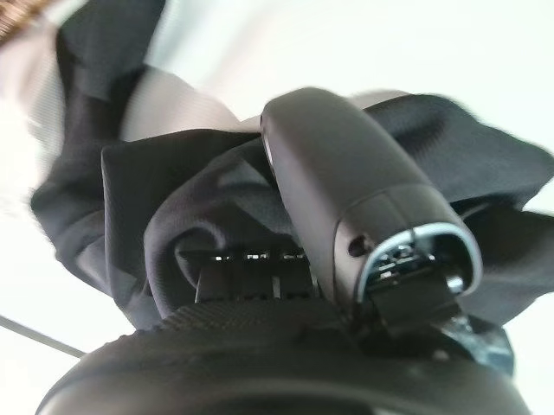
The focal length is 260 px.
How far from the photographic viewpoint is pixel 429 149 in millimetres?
147

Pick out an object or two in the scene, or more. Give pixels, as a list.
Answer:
- black cloth (173, 198)

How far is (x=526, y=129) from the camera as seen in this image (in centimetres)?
17.3
